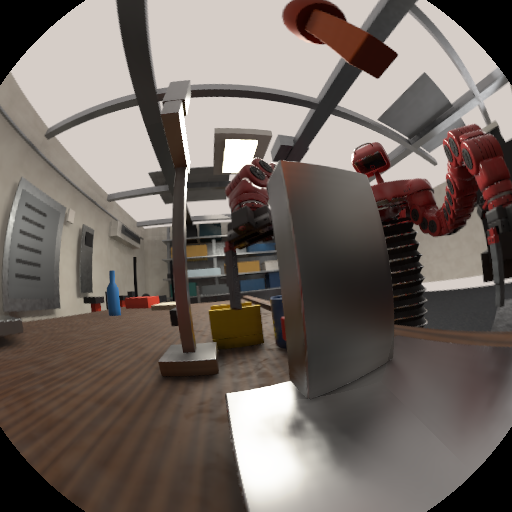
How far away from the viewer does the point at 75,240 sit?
2.312m

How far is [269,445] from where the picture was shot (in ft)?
0.213

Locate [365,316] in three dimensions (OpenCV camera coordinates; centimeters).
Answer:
(8.9, 4.9, 12.7)

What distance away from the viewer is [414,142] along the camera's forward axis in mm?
2177

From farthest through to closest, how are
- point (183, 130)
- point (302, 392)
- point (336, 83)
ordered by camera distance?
point (336, 83) > point (183, 130) > point (302, 392)

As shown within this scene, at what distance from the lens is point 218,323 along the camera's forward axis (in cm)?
39.4

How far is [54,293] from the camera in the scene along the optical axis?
153.7cm

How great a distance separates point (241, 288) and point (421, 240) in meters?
7.379

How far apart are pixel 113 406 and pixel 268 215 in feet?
1.163

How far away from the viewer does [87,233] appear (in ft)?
8.286

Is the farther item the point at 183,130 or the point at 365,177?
the point at 183,130

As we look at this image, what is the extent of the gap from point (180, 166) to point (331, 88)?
2460 millimetres

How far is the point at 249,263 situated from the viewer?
20.057 ft

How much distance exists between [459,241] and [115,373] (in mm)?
8129

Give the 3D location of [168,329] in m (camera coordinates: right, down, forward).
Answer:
(-0.329, 0.277, 0.607)

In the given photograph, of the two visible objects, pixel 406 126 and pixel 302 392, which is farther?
pixel 406 126

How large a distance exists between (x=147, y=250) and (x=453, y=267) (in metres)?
11.484

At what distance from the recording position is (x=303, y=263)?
12.2 cm

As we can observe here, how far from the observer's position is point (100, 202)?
3172mm

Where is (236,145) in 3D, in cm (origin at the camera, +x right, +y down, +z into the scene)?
(-29.3, -165.9, 243.4)

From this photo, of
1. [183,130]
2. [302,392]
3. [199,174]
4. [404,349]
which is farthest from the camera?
[199,174]

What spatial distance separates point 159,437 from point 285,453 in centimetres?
13.4

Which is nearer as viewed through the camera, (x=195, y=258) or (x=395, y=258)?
(x=395, y=258)
